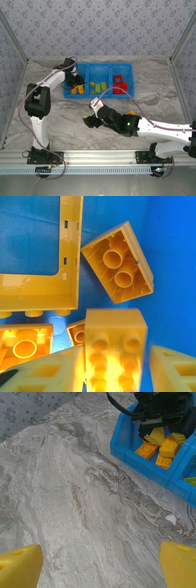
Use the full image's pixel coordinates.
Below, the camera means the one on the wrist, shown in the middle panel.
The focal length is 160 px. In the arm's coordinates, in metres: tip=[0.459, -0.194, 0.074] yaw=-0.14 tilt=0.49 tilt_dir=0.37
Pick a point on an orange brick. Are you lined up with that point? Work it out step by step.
Orange brick: pixel (114, 331)
Spot straight below the gripper: (117, 354)
Gap right in the picture ≈ -0.006 m
Gap up in the picture ≈ 0.020 m
Picture right, in the arm's axes = (cos(yaw), sin(yaw)) = (cos(-0.14), sin(-0.14)) = (0.990, -0.140)
Picture up, in the arm's axes = (-sin(yaw), cos(yaw)) = (0.140, 0.990)
Move = gap right · picture right + gap up · picture up = -0.006 · (0.990, -0.140) + 0.020 · (0.140, 0.990) = (-0.003, 0.021) m
Goal = tip + move = (0.459, -0.194) + (-0.003, 0.021) = (0.456, -0.173) m
Distance to move = √((-0.003)² + 0.021²) = 0.021 m
Lined up (within 0.02 m)? 0.021 ≥ 0.02, so no
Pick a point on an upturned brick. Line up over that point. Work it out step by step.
Upturned brick: pixel (117, 273)
Spot straight below the gripper: (117, 354)
Gap right in the picture ≈ 0.010 m
Gap up in the picture ≈ 0.045 m
Picture right, in the arm's axes = (cos(yaw), sin(yaw)) = (cos(-0.14), sin(-0.14)) = (0.990, -0.140)
Picture up, in the arm's axes = (-sin(yaw), cos(yaw)) = (0.140, 0.990)
Move = gap right · picture right + gap up · picture up = 0.010 · (0.990, -0.140) + 0.045 · (0.140, 0.990) = (0.016, 0.043) m
Goal = tip + move = (0.459, -0.194) + (0.016, 0.043) = (0.475, -0.151) m
Distance to move = √(0.016² + 0.043²) = 0.046 m
Lined up already (within 0.02 m)? 0.046 ≥ 0.02, so no
